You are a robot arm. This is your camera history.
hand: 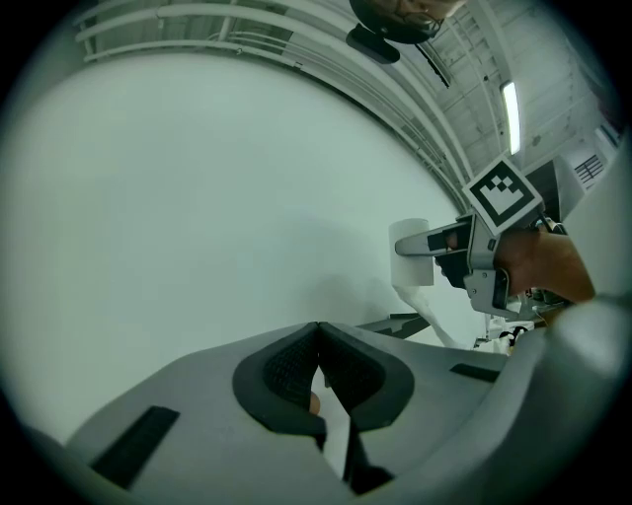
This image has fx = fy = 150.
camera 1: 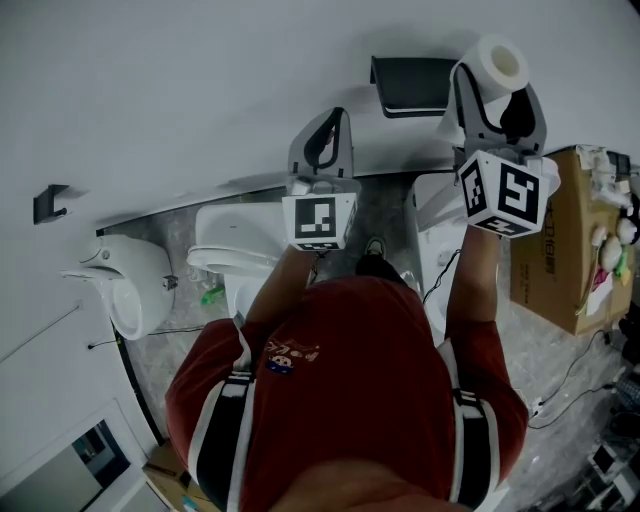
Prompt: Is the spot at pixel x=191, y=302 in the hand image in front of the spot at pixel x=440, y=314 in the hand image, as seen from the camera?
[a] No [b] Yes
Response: [b]

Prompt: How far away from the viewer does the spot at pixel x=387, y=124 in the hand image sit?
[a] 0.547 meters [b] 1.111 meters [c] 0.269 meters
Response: [b]

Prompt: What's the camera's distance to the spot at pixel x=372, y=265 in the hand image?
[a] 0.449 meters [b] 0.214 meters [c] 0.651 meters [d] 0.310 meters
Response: [d]

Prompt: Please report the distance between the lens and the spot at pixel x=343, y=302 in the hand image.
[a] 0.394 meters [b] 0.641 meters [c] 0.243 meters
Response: [c]

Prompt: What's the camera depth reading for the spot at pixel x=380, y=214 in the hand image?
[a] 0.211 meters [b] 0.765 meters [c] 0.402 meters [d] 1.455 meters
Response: [c]

